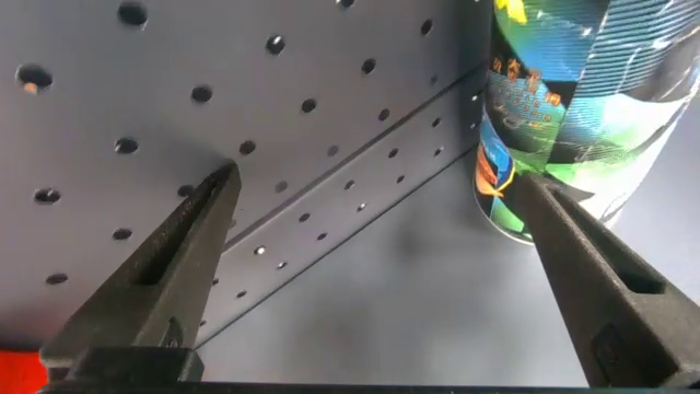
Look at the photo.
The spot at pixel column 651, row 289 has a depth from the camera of 8.0 cm.
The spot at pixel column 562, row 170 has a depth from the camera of 12.6 cm.
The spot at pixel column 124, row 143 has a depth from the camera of 10.4 cm.
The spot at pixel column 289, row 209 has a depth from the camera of 15.5 cm.
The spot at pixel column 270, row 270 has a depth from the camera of 17.7 cm.
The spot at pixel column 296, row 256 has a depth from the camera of 18.0 cm.
